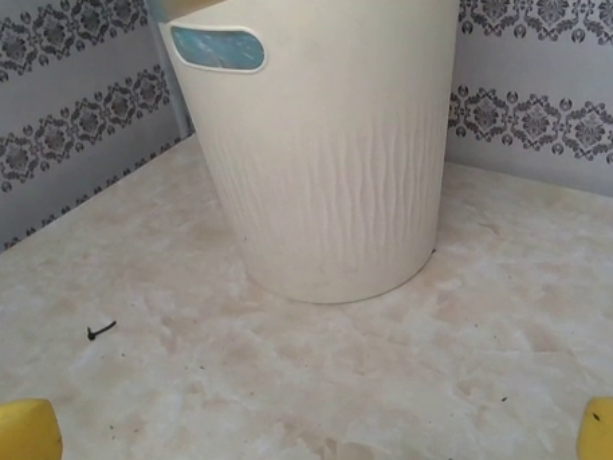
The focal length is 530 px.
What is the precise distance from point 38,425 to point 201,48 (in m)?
0.330

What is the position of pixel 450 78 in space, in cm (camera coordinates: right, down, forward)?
(11.9, -12.6, 43.5)

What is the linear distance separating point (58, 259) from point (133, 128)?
0.995 ft

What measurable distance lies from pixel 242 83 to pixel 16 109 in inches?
18.50

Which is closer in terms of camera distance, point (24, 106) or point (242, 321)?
point (242, 321)

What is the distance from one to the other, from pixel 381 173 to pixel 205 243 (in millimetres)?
272

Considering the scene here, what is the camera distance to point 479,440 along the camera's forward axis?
386 mm

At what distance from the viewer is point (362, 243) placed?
0.469 m

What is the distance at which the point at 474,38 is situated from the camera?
1.981 feet

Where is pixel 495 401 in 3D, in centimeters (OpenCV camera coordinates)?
(14.8, 13.4, 40.9)

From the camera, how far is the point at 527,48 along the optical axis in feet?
1.892

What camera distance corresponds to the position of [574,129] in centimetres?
59.4

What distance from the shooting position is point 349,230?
1.495 ft

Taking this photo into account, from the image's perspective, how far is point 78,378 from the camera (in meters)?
0.482

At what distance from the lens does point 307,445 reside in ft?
1.315

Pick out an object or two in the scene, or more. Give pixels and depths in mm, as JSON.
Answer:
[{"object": "bin", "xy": [329, 126], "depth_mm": 389}, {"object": "small black screw", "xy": [95, 334], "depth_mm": 524}]

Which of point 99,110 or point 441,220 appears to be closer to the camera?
point 441,220

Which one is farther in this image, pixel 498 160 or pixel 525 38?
pixel 498 160
